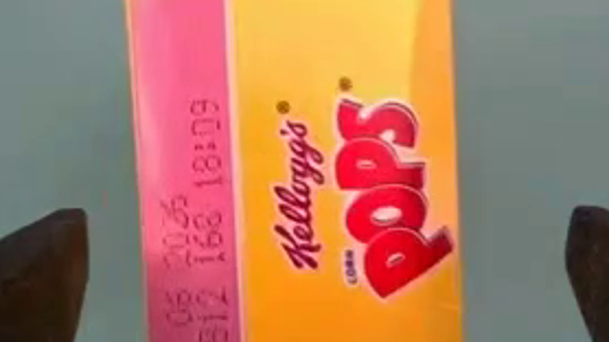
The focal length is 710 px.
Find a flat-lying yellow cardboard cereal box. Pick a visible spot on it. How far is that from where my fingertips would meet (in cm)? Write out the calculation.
Where the fingertips would meet: pixel (353, 254), depth ≈ 10.9 cm
Flat-lying yellow cardboard cereal box: pixel (290, 44), depth ≈ 10.3 cm
Forward = object depth - fingertip depth = 10.3 - 10.9 = -0.6 cm
Right of the fingertips ≈ -1.0 cm
Down from the fingertips ≈ -3.1 cm
Total distance = sqrt(forward^2 + right^2 + down^2) = sqrt((-0.6)^2 + (-1.0)^2 + (-3.1)^2) = 3.3 cm
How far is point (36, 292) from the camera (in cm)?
8.8
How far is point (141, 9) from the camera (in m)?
0.103
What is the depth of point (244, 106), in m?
0.103
